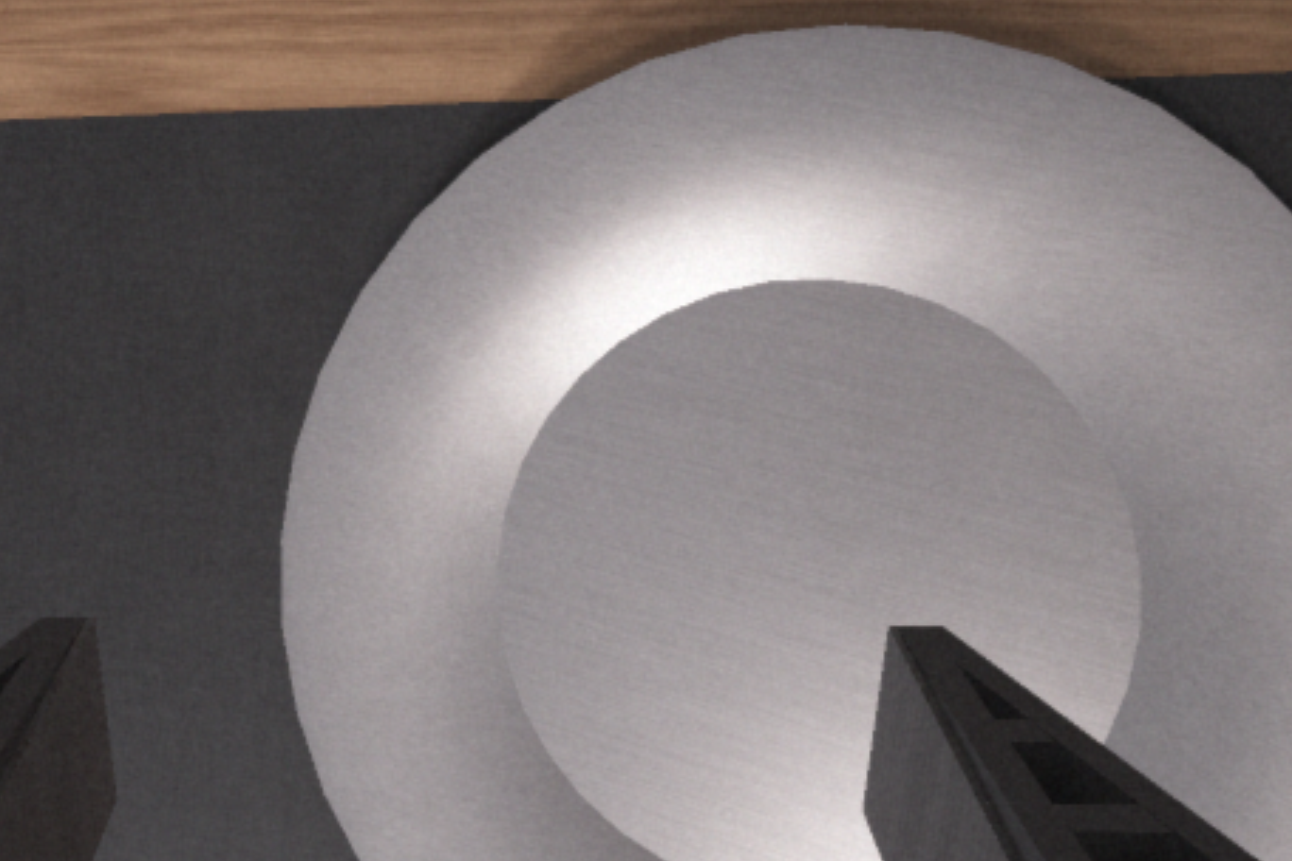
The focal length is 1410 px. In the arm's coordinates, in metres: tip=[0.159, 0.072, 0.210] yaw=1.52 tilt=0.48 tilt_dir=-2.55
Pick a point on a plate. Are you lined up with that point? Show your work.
Plate: at (786, 471)
Where the gripper would land: (775, 533)
Offset right in the image ≈ 0.001 m
Offset up in the image ≈ 0.014 m
Image right, in the arm's axes = (cos(yaw), sin(yaw)) = (cos(1.52), sin(1.52)) = (0.051, 0.999)
Image up, in the arm's axes = (-sin(yaw), cos(yaw)) = (-0.999, 0.051)
Move = offset right × image right + offset up × image up = 0.001 × (0.051, 0.999) + 0.014 × (-0.999, 0.051) = (-0.014, 0.002) m
Target = tip + move = (0.159, 0.072) + (-0.014, 0.002) = (0.145, 0.074) m
Length of the move = √((-0.014)² + 0.002²) = 0.014 m
Lined up (within 0.02 m)? 0.014 < 0.02, so yes
